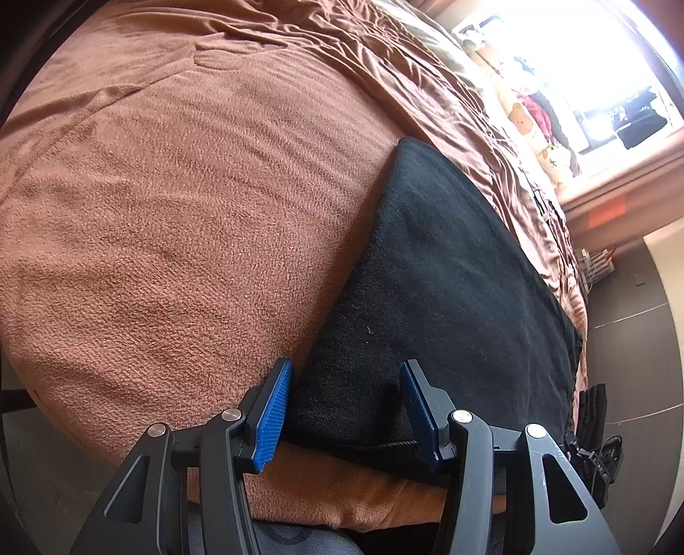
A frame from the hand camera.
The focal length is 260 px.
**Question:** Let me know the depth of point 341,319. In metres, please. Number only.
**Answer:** 0.128

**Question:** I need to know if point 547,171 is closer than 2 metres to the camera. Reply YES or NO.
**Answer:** YES.

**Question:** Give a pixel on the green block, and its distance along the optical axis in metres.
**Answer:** Not visible.

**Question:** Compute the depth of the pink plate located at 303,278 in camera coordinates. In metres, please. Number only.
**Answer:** Not found.

